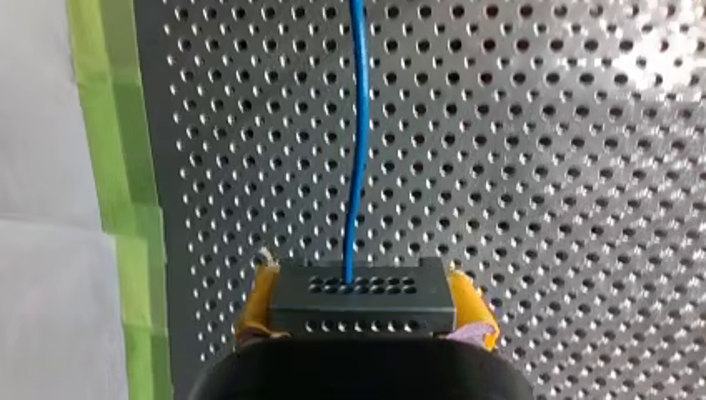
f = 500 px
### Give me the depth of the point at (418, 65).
Looks like 322 millimeters.

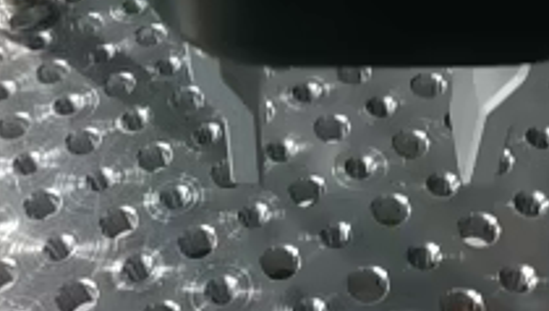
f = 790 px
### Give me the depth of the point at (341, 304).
Looks like 170 millimeters.

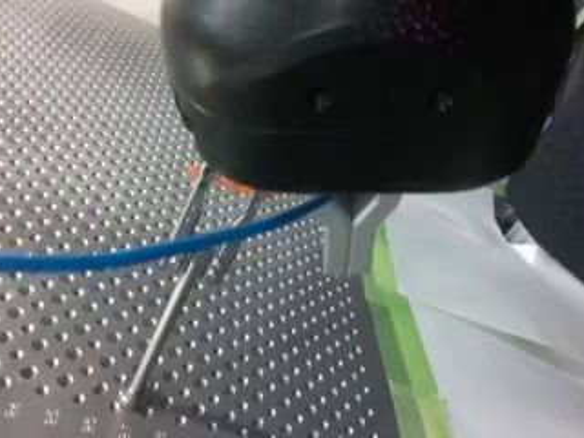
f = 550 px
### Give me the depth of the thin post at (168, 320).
Looks like 296 millimeters.

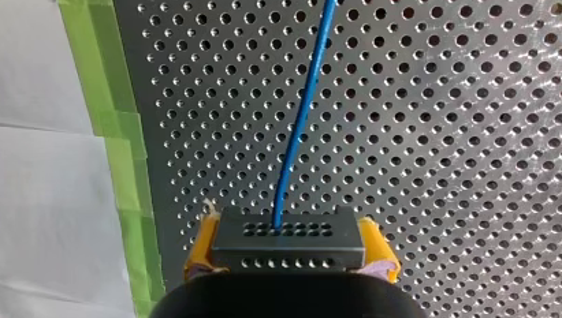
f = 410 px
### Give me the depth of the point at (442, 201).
Looks like 367 millimeters.

